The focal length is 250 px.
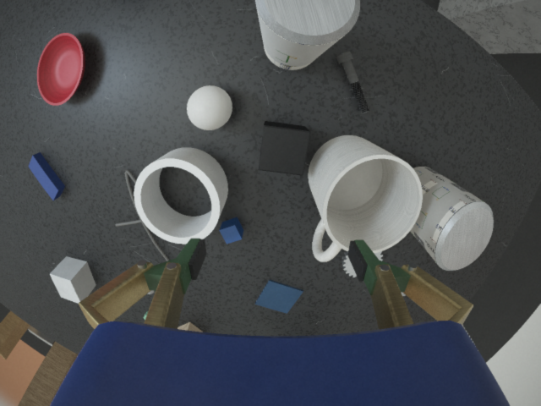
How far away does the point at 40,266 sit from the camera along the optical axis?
34.5 centimetres

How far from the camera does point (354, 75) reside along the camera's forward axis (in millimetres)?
212

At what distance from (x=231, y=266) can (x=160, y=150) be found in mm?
171

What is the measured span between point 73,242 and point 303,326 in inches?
15.82

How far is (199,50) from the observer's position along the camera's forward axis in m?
0.21

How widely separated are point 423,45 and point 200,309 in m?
0.47

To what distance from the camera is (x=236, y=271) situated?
0.32 metres

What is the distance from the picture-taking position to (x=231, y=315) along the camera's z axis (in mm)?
361

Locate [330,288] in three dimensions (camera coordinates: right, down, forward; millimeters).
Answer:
(85, 121, 336)

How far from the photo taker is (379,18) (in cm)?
19.4

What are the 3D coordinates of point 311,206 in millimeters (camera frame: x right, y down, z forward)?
(47, 4, 283)

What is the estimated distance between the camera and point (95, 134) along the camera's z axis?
0.25 meters

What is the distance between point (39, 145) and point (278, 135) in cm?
34.7

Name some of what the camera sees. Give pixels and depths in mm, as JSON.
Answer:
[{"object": "ball", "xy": [210, 107], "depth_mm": 199}, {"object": "mug", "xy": [362, 195], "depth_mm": 273}, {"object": "can", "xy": [303, 28], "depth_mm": 97}, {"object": "block", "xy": [232, 230], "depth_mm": 275}, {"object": "bolt", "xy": [353, 79], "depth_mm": 213}]

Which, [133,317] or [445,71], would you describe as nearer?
[445,71]

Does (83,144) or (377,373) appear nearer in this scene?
(377,373)

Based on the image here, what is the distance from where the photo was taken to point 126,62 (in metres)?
0.21

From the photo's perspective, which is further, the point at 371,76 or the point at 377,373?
the point at 371,76
